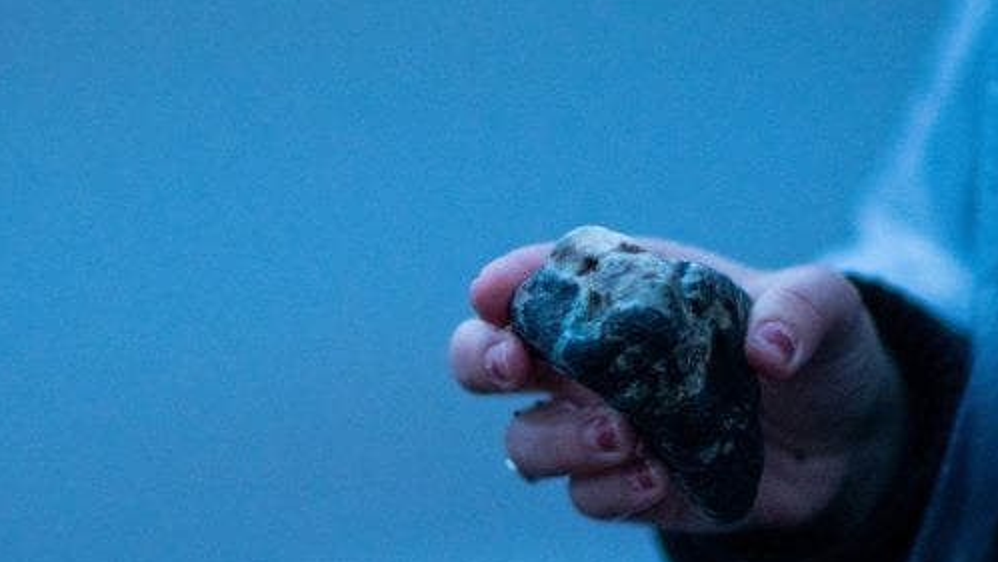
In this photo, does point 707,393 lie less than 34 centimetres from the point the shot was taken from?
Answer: No.
